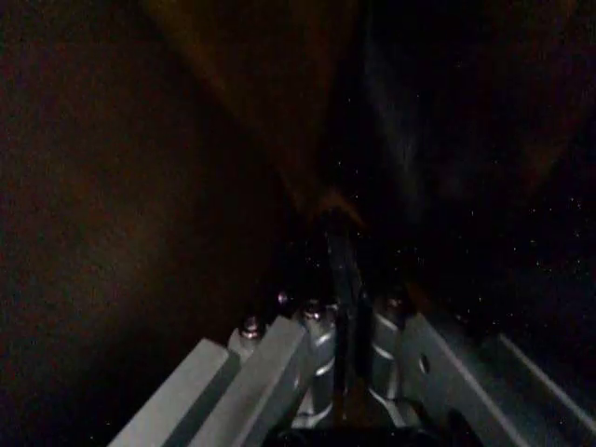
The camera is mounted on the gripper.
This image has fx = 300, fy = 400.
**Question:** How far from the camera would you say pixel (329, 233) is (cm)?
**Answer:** 11.9

